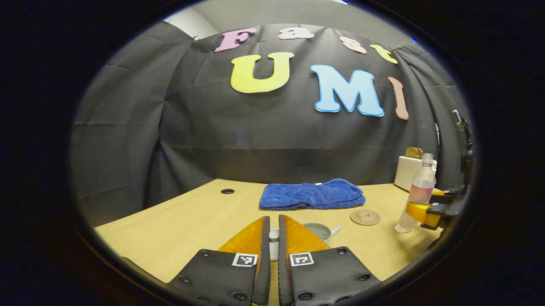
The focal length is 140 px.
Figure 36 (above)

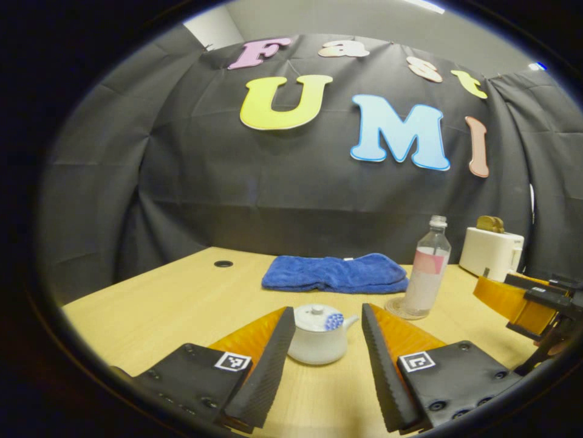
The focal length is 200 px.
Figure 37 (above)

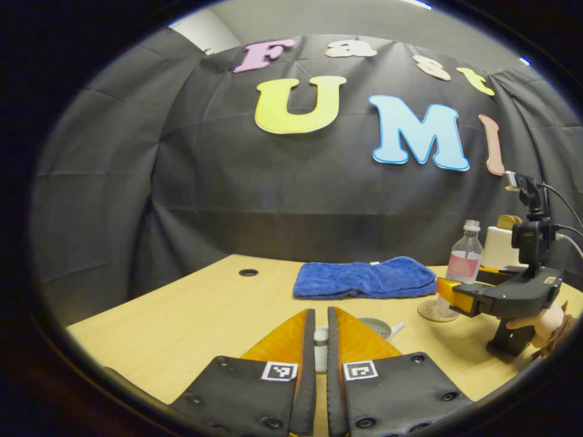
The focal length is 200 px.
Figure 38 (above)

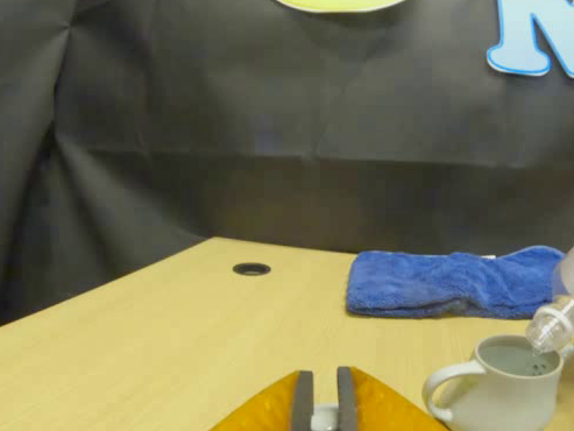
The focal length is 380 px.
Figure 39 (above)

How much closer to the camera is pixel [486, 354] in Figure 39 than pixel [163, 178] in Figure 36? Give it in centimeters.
45.6 cm
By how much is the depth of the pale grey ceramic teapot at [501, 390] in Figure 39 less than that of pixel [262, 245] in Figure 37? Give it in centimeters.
50.5 cm
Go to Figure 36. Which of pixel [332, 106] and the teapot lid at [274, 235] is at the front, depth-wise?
the teapot lid at [274, 235]
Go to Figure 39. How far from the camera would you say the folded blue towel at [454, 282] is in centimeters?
40.5 cm
